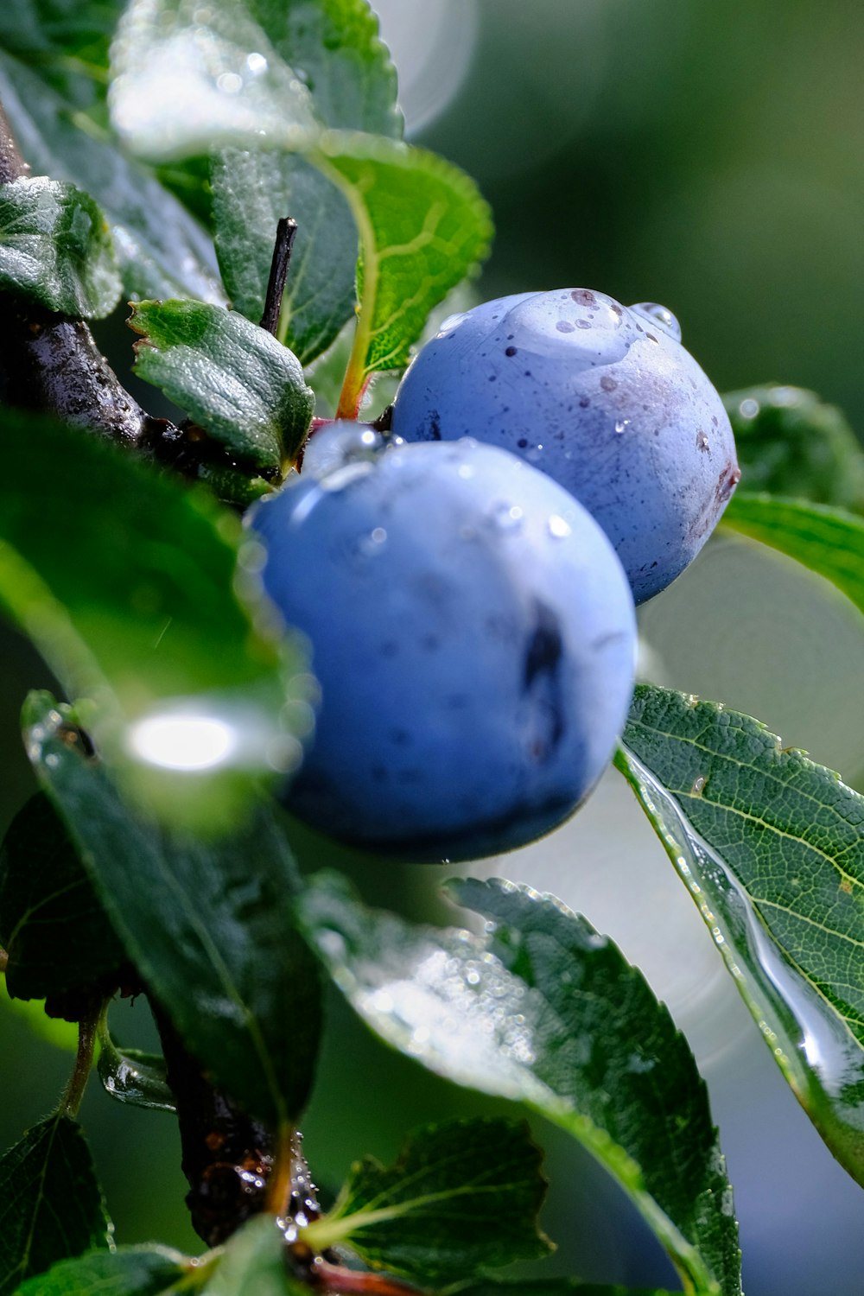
From the camera, how far is the green leaf located at (201, 928) (centimeters)? Roughly is fine.
6 cm
distance camera the round blue fruit located at (447, 645)
(in centimeters) Roughly is fine.
6 cm
